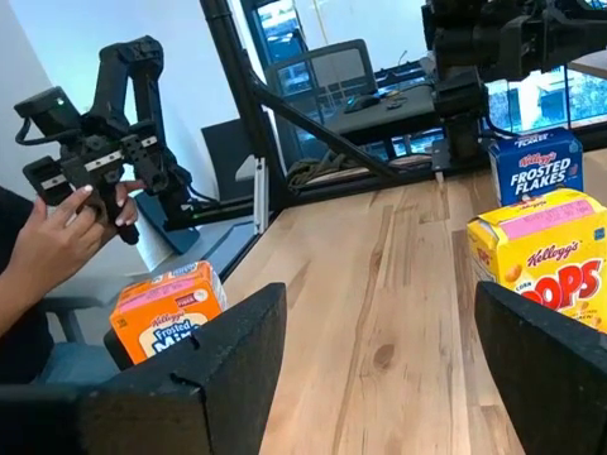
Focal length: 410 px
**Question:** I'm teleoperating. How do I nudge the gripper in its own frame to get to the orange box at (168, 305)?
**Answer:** 13.9 centimeters to the left; 10.0 centimeters down; 16.1 centimeters forward

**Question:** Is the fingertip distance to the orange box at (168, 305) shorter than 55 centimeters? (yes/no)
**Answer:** Yes

